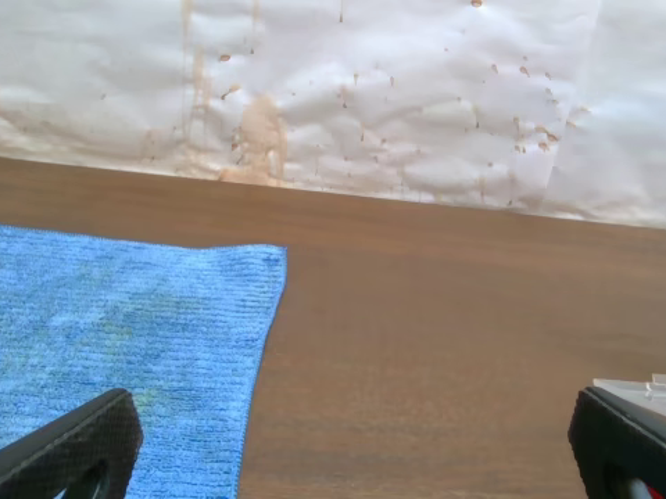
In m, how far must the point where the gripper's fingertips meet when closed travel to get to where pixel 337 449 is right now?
0.200

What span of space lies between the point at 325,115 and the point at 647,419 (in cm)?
53.9

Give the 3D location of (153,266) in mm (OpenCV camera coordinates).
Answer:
(-167, 16, 421)

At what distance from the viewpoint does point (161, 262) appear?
42.7cm

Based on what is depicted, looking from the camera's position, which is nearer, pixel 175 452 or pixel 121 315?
pixel 175 452

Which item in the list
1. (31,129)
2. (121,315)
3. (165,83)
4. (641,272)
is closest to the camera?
(121,315)

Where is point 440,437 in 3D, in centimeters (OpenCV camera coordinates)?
(7.0, 12.3, 29.1)

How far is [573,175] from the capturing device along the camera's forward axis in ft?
1.944

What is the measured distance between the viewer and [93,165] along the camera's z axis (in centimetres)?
61.4

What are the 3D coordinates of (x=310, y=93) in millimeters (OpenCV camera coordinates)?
(-28, -194, 560)

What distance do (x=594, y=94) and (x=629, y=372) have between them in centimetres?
35.6

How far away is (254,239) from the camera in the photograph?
486 millimetres

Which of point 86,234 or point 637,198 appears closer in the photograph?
point 86,234

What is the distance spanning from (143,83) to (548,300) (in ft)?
1.739

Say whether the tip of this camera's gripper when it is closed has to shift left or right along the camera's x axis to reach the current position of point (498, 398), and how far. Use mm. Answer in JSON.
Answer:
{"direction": "right", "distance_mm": 118}

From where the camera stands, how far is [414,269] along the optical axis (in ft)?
1.520

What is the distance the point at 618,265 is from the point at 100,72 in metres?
0.665

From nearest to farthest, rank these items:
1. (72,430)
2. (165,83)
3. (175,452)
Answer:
(72,430) < (175,452) < (165,83)

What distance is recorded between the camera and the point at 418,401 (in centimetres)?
31.5

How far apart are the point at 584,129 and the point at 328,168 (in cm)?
33.3

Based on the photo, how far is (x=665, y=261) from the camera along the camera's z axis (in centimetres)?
53.2

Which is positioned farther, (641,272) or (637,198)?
(637,198)

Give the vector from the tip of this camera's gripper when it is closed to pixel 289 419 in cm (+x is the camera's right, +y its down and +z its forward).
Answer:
(-3.1, 7.5, 19.6)

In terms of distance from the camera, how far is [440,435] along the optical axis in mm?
292

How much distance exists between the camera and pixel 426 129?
0.574m

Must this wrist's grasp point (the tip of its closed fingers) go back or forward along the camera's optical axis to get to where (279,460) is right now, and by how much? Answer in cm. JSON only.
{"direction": "forward", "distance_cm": 17.0}

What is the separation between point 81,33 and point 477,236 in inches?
21.05
